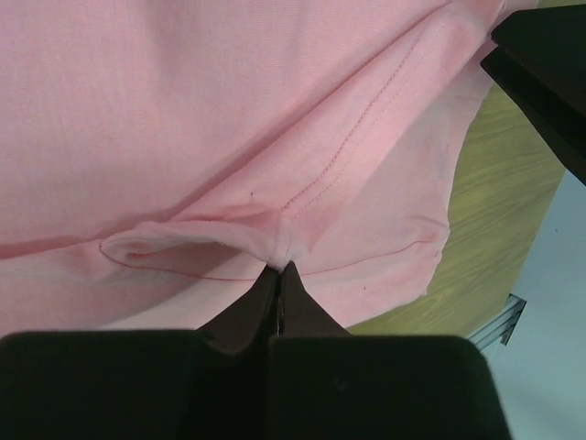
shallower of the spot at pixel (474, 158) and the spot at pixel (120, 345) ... the spot at pixel (120, 345)
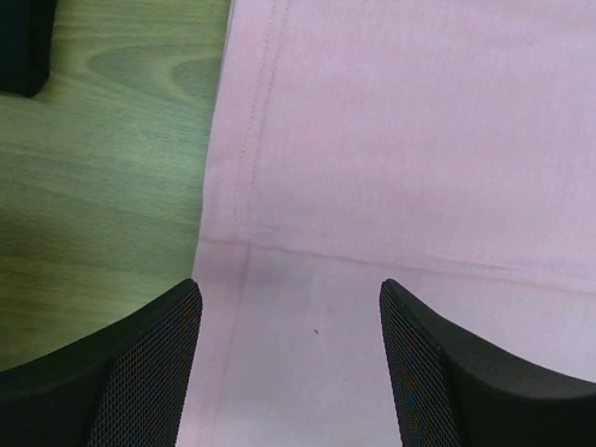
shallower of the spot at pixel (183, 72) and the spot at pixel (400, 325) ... the spot at pixel (400, 325)
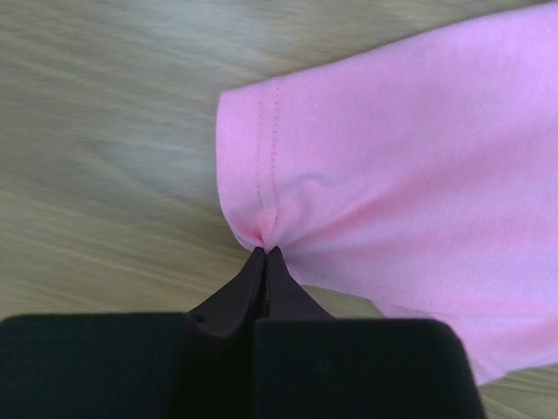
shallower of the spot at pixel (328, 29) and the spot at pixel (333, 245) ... the spot at pixel (328, 29)
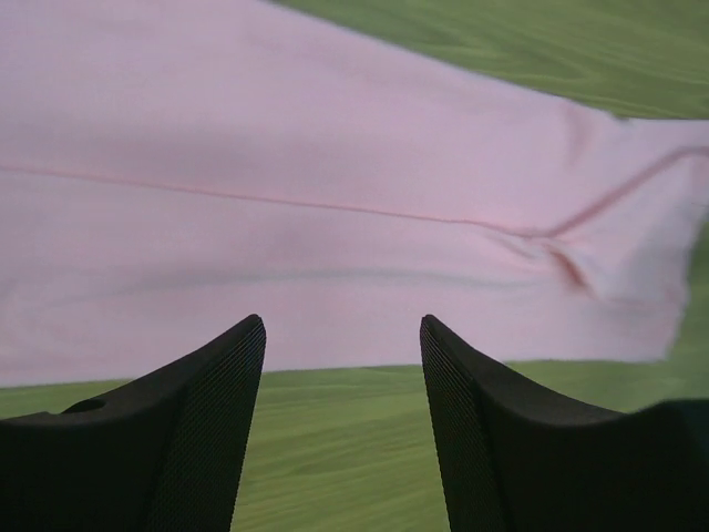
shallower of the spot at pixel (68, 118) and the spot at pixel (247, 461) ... the spot at pixel (68, 118)
